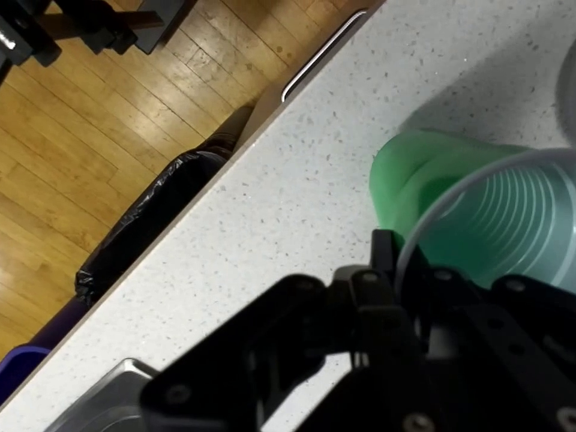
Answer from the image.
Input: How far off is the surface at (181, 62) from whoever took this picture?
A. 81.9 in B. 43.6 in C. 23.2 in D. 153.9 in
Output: B
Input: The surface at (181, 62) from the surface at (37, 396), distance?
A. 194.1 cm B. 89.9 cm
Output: B
